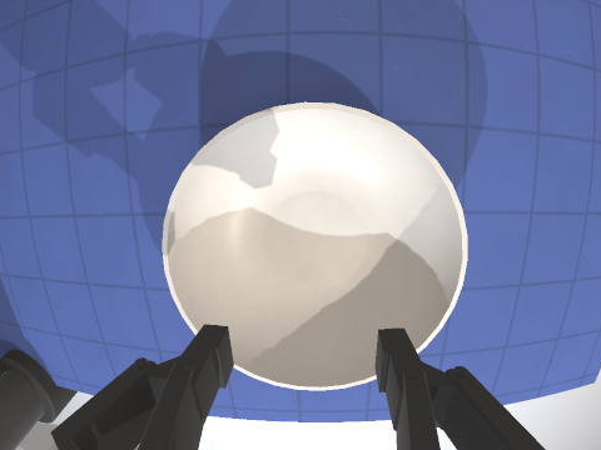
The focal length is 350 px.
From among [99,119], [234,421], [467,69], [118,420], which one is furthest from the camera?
[234,421]

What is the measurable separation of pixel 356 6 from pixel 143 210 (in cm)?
18.9

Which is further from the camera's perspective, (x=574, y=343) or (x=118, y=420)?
(x=574, y=343)

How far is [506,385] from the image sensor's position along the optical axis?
24.3 centimetres

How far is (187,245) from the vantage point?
0.194m

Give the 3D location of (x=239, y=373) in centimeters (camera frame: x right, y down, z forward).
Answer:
(-4.8, 11.4, 25.2)

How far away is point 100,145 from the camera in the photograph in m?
0.213

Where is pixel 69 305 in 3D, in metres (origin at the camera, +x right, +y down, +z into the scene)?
(-0.199, 0.068, 0.250)

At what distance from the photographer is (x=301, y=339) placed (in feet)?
0.719

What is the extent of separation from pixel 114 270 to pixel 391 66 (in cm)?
23.7

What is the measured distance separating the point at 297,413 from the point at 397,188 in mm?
197

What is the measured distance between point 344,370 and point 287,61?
191mm

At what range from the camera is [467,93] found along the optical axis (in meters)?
0.188

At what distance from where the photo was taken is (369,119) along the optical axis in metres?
0.153

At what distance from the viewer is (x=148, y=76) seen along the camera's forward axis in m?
0.199

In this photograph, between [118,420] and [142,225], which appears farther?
[142,225]

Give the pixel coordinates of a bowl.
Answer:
(314,243)

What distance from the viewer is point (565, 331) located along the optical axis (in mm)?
227
